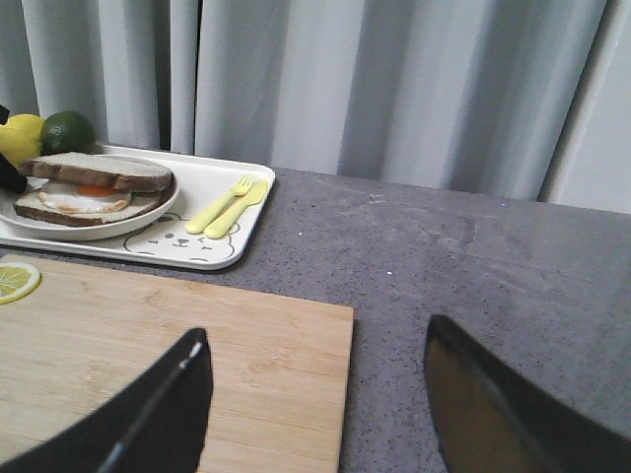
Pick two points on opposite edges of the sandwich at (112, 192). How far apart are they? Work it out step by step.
Physical span ≈ 13.7 cm
Edge pixels: (41, 187), (168, 197)
Span in pixels = √((168 - 41)² + (197 - 187)²) = 127 px
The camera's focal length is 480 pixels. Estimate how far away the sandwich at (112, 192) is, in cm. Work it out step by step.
Depth = focal length × physical span / span in pixels = 480 × 13.7 / 127 = 51.8 cm
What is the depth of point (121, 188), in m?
0.53
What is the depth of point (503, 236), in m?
0.61
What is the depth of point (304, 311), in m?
0.42
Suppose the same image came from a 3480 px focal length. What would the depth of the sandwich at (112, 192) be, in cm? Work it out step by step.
Depth = focal length × physical span / span in pixels = 3480 × 13.7 / 127 = 375.4 cm
